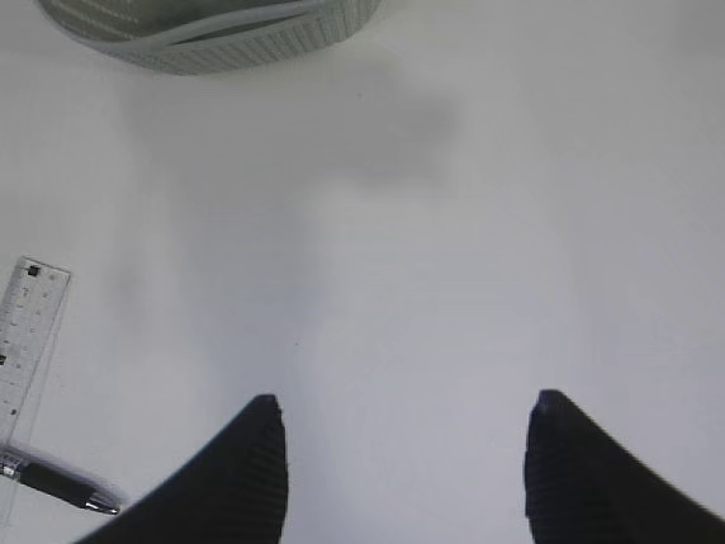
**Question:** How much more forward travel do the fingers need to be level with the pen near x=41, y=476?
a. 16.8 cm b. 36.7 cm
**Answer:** a.

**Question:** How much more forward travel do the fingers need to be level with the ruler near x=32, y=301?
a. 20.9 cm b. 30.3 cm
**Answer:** a.

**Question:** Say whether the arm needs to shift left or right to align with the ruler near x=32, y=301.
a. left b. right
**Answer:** a.

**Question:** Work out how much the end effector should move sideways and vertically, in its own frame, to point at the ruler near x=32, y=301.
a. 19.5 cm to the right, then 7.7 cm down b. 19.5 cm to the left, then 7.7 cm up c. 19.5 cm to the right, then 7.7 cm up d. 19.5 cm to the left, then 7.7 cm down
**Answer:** d.

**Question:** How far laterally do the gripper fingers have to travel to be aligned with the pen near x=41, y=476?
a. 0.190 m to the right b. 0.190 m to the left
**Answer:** b.

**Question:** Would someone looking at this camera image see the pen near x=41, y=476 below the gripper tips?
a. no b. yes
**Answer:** b.

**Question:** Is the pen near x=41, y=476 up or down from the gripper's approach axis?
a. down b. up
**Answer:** a.

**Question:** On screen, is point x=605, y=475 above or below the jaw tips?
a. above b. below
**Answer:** b.

